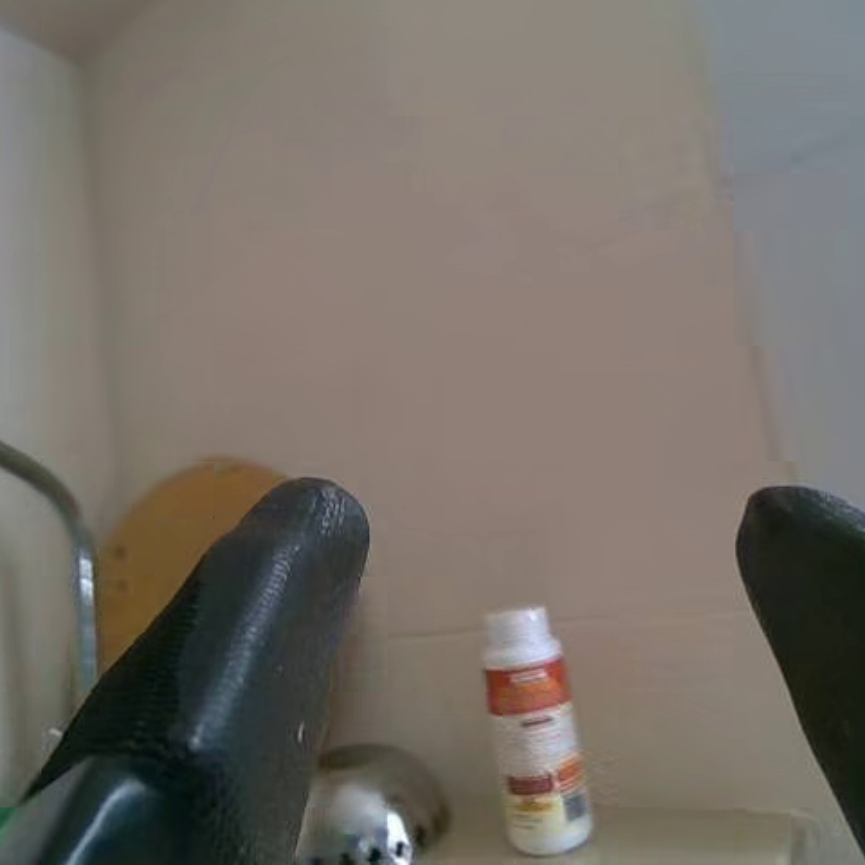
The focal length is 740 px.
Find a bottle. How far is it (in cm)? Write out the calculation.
Pixel: (530, 732)
Edge pixels: (491, 738), (575, 725)
Size in pixels = √((575 - 491)² + (738 - 725)²) = 85 px
Physical size ≈ 4.9 cm
Depth = focal length × physical size / size in pixels = 740 × 4.9 / 85 = 42.7 cm
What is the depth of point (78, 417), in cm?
78.6
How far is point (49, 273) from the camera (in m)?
0.806
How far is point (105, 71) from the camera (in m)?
0.841
